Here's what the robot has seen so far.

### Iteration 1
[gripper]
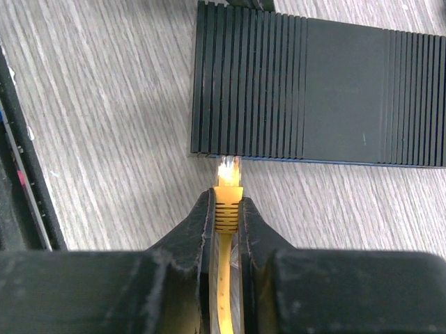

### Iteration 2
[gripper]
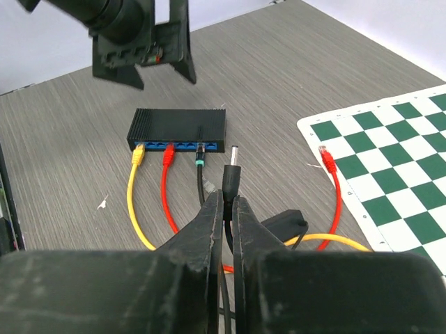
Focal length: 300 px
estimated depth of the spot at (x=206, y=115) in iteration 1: 12.8 cm
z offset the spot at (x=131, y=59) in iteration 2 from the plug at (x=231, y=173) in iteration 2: 21.9 cm
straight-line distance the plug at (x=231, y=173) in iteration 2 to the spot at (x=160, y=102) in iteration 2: 41.3 cm
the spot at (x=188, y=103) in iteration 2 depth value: 51.6 cm
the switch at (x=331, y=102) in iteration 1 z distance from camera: 13.4 cm
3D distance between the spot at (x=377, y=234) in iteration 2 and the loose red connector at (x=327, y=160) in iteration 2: 11.6 cm
